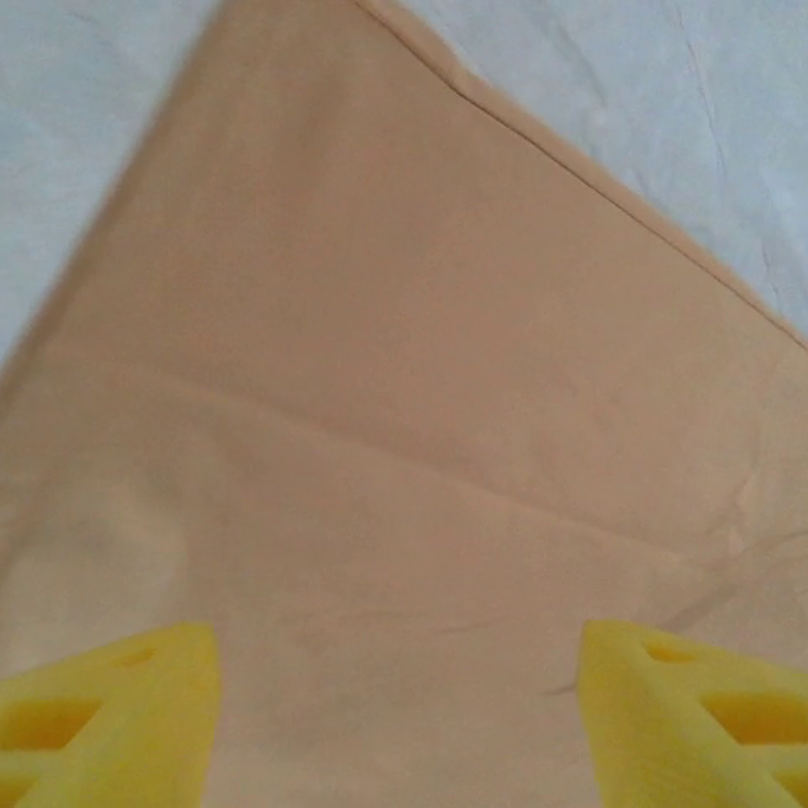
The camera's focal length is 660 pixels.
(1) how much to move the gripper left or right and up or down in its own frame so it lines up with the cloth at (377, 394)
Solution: It's 5 millimetres left and 22 millimetres down.
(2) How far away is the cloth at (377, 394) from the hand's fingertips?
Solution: Something like 135 millimetres.
